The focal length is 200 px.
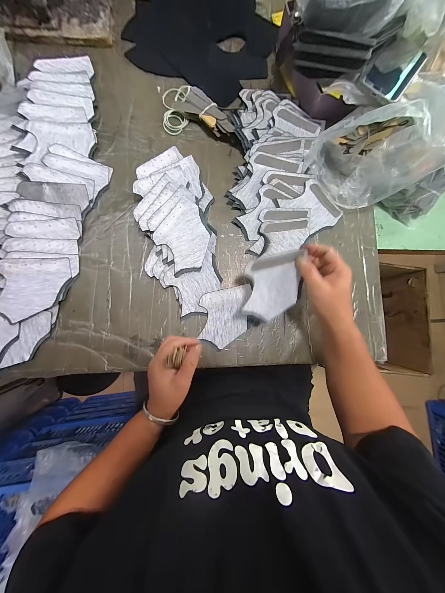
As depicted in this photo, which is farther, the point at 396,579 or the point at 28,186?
the point at 28,186

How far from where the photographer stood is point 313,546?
16.5 centimetres

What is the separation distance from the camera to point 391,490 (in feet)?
0.67

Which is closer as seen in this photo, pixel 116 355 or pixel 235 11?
pixel 116 355

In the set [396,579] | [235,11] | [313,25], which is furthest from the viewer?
[235,11]

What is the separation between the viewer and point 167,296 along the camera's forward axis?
378 millimetres

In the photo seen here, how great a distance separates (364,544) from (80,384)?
1356 mm

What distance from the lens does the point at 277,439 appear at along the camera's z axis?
24.8cm

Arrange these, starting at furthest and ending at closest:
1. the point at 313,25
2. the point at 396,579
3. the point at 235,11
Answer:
the point at 235,11, the point at 313,25, the point at 396,579

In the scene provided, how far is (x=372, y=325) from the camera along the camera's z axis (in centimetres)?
39.0

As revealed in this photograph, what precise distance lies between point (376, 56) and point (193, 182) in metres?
0.46

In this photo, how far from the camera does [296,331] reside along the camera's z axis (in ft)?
1.27

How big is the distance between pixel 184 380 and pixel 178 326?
0.359 feet

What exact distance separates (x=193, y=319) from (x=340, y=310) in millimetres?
246

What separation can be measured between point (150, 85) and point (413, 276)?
84.4 cm

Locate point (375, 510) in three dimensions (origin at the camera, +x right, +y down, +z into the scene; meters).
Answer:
(0.140, 0.196, 0.182)

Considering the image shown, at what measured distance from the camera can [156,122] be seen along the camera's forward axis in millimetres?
414

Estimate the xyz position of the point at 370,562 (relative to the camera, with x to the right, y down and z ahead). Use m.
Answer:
(0.113, 0.203, 0.152)

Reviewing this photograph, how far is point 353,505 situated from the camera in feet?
0.60

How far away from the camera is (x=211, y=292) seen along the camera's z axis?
0.38m

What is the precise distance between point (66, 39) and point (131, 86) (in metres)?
0.16

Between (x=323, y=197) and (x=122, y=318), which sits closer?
(x=122, y=318)

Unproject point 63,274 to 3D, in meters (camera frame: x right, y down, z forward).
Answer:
(-0.288, -0.040, 0.360)
